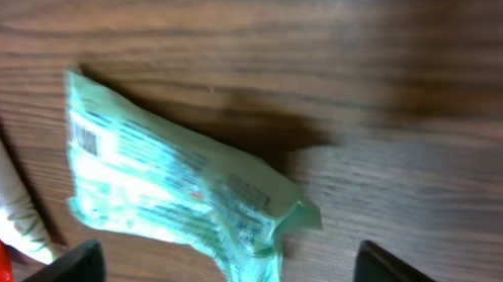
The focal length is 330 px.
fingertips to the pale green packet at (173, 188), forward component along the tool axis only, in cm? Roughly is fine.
Approx. 4 cm.
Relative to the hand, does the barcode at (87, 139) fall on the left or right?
Easy: left.
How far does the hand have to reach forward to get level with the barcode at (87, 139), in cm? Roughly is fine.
The barcode at (87, 139): 6 cm.
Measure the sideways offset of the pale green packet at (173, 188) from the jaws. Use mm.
Estimate: 22 mm to the left.
